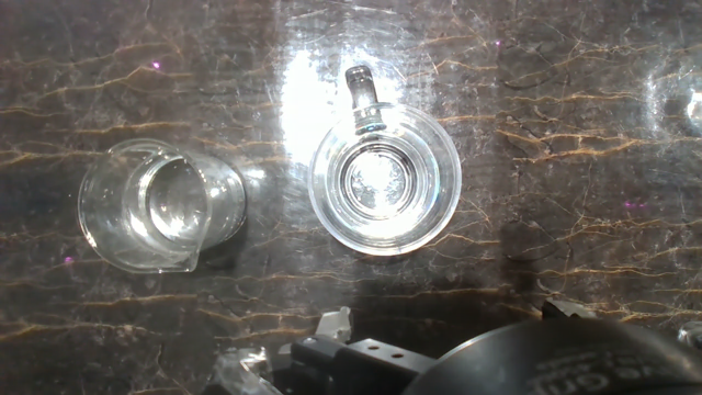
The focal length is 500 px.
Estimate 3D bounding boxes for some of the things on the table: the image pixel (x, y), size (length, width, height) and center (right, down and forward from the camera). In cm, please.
- clear glass mug: [145, 205], [8.5, 8.4, 10.8], [-13.0, 0.5, 37.3] cm

